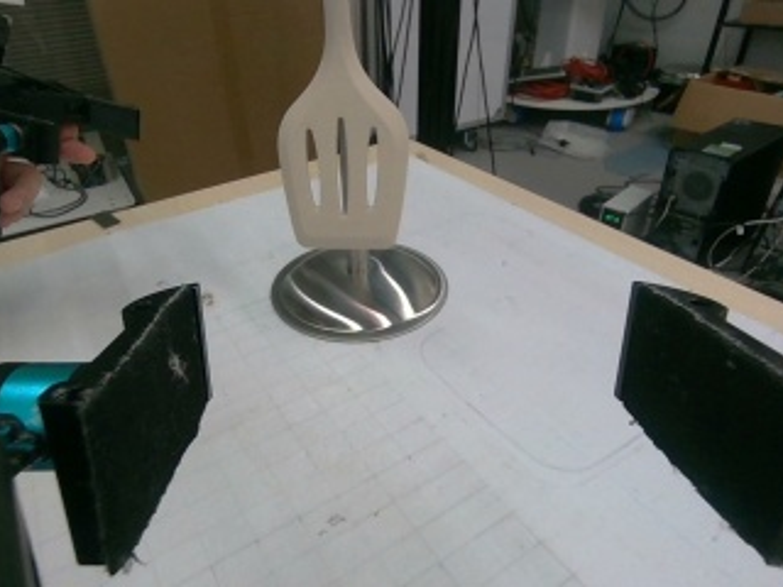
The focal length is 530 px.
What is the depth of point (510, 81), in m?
2.764
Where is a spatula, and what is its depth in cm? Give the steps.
Position in the image: (341, 116)
Endpoints: (282, 125), (404, 125)
Size in pixels = 404 - 282 = 122 px
True size ≈ 7.4 cm
Distance = focal length · true size / size in pixels = 530 · 7.4 / 122 = 32.1 cm
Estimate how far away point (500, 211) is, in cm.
55.9
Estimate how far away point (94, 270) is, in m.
0.500
